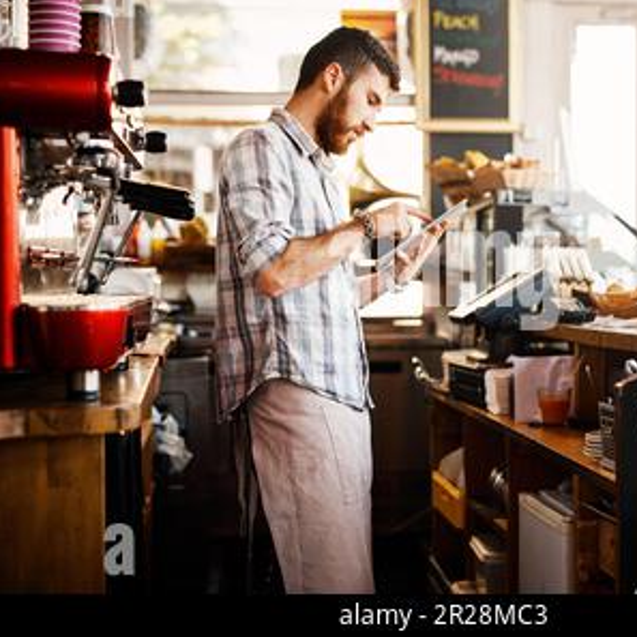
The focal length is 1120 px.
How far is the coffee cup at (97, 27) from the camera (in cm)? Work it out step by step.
Edges: (97, 5), (97, 54)
True size ≈ 11.8 cm
Size in the image = 54 - 5 = 49 px
Depth = focal length × true size / size in the image = 1120 × 11.8 / 49 = 269.7 cm
